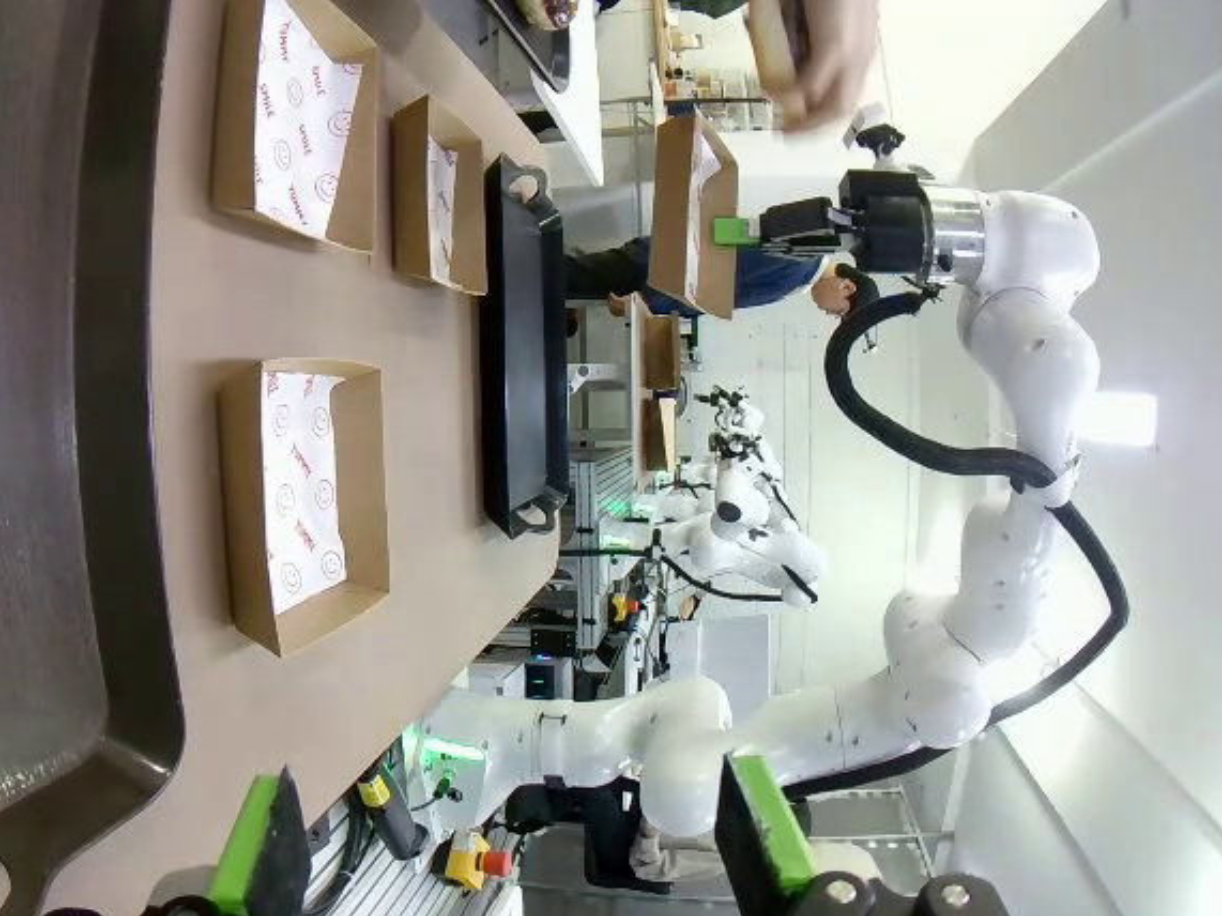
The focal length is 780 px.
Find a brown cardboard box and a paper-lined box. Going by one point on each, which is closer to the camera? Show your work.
Brown cardboard box: pixel (679, 135), depth ~ 51.4 cm
Paper-lined box: pixel (302, 474), depth ~ 43.2 cm
Comparison: 43.2 < 51.4
Closer to the camera: paper-lined box
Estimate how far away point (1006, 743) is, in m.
3.058
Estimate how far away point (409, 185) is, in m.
0.541
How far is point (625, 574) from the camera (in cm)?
276.8
